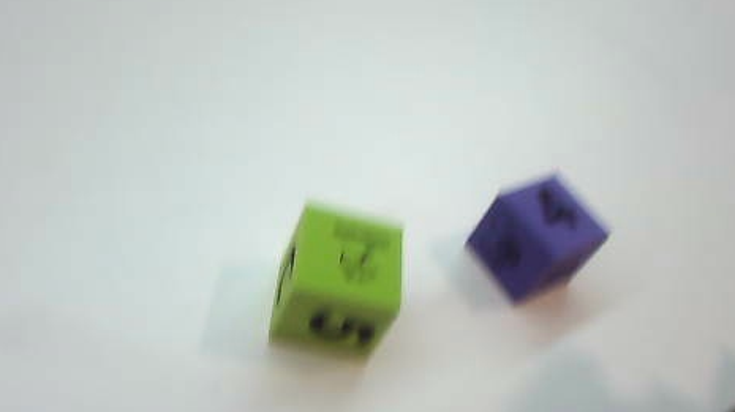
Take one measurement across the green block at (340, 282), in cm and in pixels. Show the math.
Actual size ≈ 6.3 cm
Edge pixels: (329, 346), (352, 216)
Apparent size = √((352 − 329)² + (346 − 216)²) = 132 px
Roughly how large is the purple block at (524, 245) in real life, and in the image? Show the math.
Actual size ≈ 6.5 cm
Edge pixels: (493, 275), (575, 199)
Apparent size = √((575 − 493)² + (275 − 199)²) = 112 px
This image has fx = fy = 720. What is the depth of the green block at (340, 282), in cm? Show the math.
Distance from the camera = focal length × actual size ÷ apparent size = 720 × 6.3 ÷ 132 = 34.4 cm
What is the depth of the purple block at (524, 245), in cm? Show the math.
Distance from the camera = focal length × actual size ÷ apparent size = 720 × 6.5 ÷ 112 = 41.8 cm
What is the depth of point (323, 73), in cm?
50.5
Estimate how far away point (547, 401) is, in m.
0.381
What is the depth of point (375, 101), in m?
0.505
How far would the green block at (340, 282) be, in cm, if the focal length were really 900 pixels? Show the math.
Distance from the camera = focal length × actual size ÷ apparent size = 900 × 6.3 ÷ 132 = 43.0 cm
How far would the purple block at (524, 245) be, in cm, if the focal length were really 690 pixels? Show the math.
Distance from the camera = focal length × actual size ÷ apparent size = 690 × 6.5 ÷ 112 = 40.0 cm
